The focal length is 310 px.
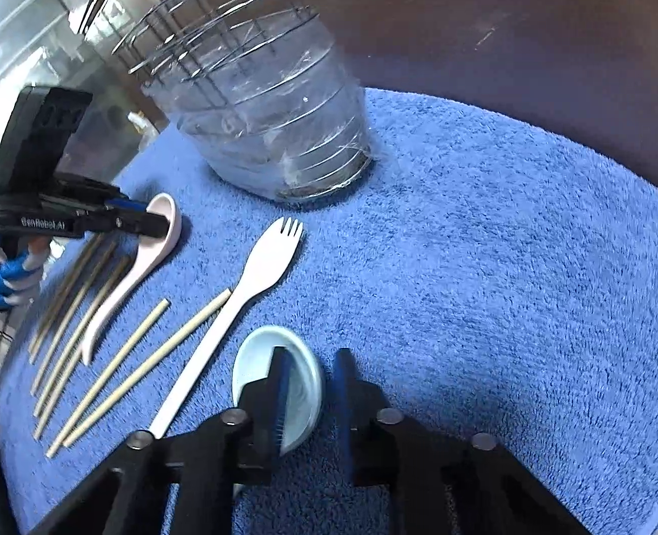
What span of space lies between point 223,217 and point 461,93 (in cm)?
19.8

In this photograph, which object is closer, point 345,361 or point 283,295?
point 345,361

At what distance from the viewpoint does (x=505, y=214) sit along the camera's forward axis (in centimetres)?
14.2

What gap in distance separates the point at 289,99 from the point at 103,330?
225mm

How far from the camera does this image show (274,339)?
134mm

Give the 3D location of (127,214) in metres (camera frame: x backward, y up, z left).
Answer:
(-0.191, 0.040, 0.146)

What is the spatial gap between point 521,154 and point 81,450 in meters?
0.37

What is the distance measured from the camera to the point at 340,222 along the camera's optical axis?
17.5 cm

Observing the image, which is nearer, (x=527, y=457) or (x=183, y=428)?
(x=527, y=457)

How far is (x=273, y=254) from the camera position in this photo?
16.8cm

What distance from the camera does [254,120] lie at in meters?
0.14

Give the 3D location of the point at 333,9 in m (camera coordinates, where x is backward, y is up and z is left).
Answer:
(-0.182, 0.203, -0.007)

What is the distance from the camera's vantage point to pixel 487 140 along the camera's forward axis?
6.67 inches

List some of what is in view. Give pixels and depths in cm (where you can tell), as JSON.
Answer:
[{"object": "light blue soup spoon", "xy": [264, 351]}, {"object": "white spork", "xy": [264, 265], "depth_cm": 16.7}, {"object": "pink spoon", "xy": [136, 276], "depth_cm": 20.2}]

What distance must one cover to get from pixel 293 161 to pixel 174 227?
0.375 feet

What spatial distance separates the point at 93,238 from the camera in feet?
0.91

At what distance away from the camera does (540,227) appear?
132 mm

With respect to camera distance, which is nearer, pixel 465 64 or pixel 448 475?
pixel 448 475
